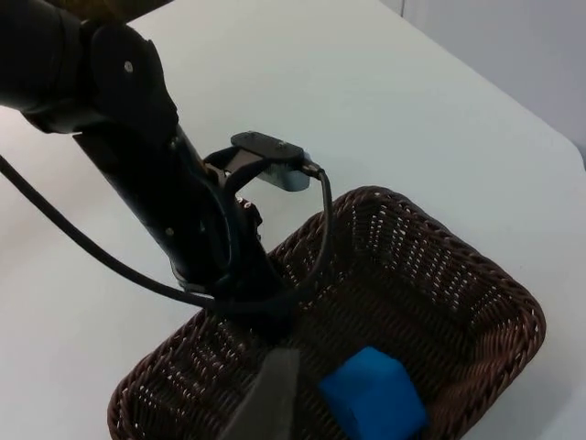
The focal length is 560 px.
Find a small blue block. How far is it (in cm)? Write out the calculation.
Location: (371, 396)
Endpoints: (337, 422), (410, 379)
Size in pixels = √((410 - 337)² + (422 - 379)²) = 85 px
Physical size ≈ 6.5 cm
Distance = focal length · physical size / size in pixels = 560 · 6.5 / 85 = 42.8 cm
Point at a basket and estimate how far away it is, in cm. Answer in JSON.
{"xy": [409, 292], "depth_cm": 49.6}
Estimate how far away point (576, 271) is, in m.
0.513
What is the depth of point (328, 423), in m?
0.439
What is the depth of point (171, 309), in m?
0.505
